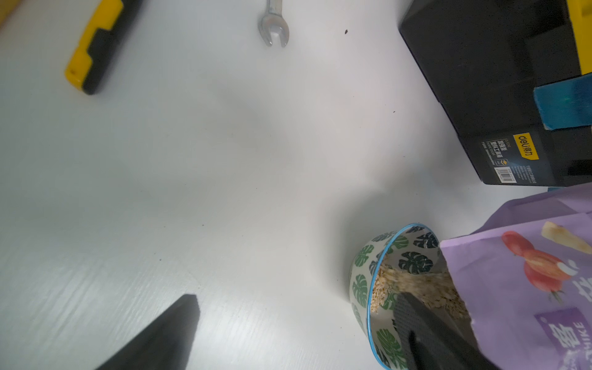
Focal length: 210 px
> How far is the pouch @ column 528, row 271 from me, looking through this camera in mm? Roughly is fine.
137
> The point at column 385, row 251 or the point at column 528, row 73, which one's closer?
point at column 385, row 251
> Range to the leaf-patterned bowl @ column 359, row 282 in mm? Roughly is fine.
185
